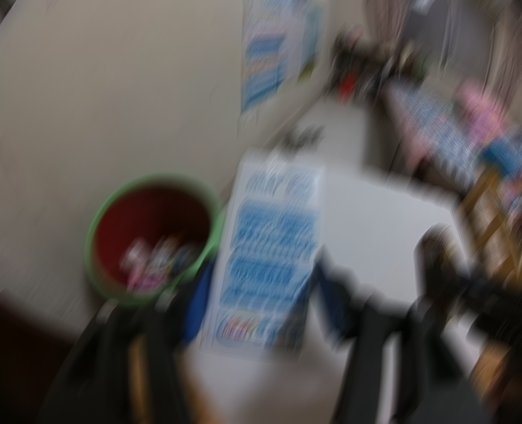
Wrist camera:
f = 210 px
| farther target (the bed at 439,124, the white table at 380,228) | The bed |
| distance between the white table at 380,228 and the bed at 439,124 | 96.3 centimeters |
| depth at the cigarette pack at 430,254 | 12.1 centimeters |
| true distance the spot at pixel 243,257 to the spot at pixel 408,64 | 306.6 centimeters |
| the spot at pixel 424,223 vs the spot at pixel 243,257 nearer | The spot at pixel 243,257 |
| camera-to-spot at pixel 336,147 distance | 137.5 centimeters |
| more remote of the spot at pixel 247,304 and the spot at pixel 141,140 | The spot at pixel 141,140 |
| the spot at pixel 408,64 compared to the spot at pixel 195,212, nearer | The spot at pixel 195,212 |
